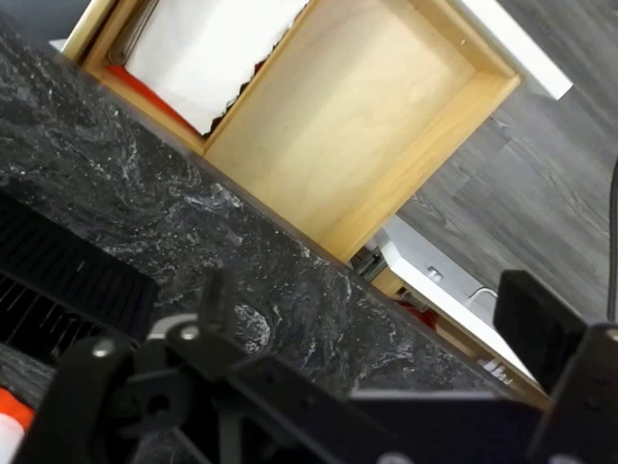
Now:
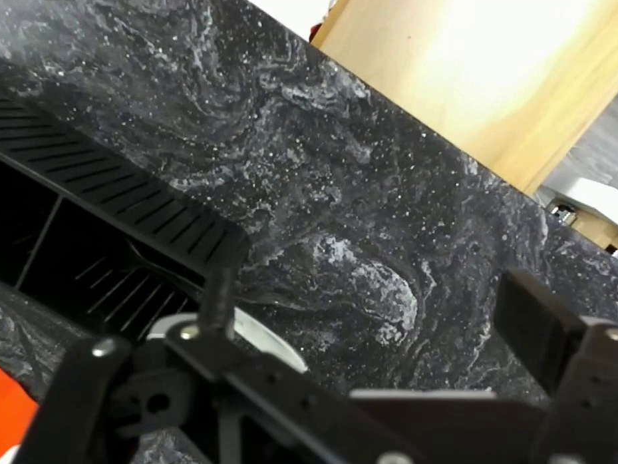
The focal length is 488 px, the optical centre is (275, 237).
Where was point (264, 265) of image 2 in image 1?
[169, 303]
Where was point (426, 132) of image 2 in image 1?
[278, 230]
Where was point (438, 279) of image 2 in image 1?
[284, 316]
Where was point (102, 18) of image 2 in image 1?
[55, 140]
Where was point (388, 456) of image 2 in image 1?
on the gripper
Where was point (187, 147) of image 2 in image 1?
[116, 227]
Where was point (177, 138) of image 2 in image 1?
[109, 221]
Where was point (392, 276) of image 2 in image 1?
[254, 313]
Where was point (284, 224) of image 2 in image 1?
[183, 279]
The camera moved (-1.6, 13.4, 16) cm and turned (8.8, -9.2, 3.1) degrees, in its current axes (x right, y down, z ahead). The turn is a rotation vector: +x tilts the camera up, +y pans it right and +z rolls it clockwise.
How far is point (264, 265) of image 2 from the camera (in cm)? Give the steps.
Same point in image 1: (169, 303)
Lens distortion: small
Corrected for the turn = (169, 303) rotated by (-8.8, 9.2, -3.1) degrees = (253, 383)
Shift in y = 383 − 265 = 118 px
Pixels from centre = 383 − 237 = 146 px
Depth = (focal length × move down − pixels from centre × move ahead) ÷ shift = (488 × 13.4 − 146 × 16) ÷ 118 = (6539.2 − 2336) ÷ 118 = 4203.2 ÷ 118 = 35.6 cm
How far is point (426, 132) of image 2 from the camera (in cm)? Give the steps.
Same point in image 1: (278, 230)
Lens distortion: small
Corrected for the turn = (278, 230) rotated by (-8.8, 9.2, -3.1) degrees = (359, 304)
Shift in y = 304 − 132 = 172 px
Pixels from centre = 304 − 237 = 67 px
Depth = (focal length × move down − pixels from centre × move ahead) ÷ shift = (488 × 13.4 − 67 × 16) ÷ 172 = (6539.2 − 1072) ÷ 172 = 5467.2 ÷ 172 = 31.8 cm
